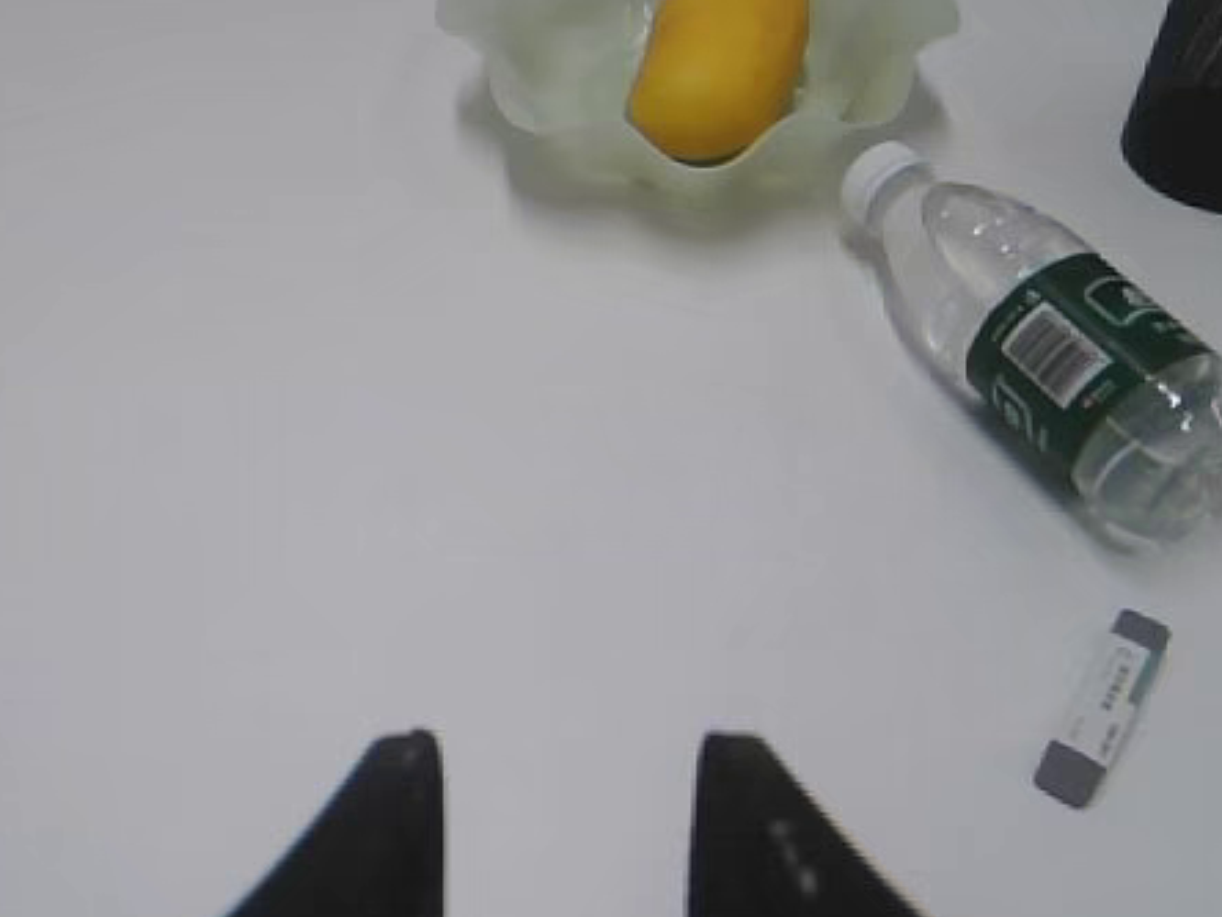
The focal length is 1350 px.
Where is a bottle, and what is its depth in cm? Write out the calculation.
Pixel: (1129, 408)
Edge pixels: (986, 400), (1103, 261)
Apparent span = √((1103 - 986)² + (400 - 261)²) = 182 px
Actual span ≈ 5.6 cm
Distance from the camera = focal length · actual span / apparent span = 1350 · 5.6 / 182 = 41.5 cm
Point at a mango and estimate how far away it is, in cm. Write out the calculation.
Pixel: (719, 64)
Edge pixels: (651, 35), (795, 81)
Apparent span = √((795 - 651)² + (81 - 35)²) = 151 px
Actual span ≈ 6.2 cm
Distance from the camera = focal length · actual span / apparent span = 1350 · 6.2 / 151 = 55.4 cm
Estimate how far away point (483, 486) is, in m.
0.46
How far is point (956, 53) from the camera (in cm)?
61.8
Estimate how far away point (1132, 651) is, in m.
0.40
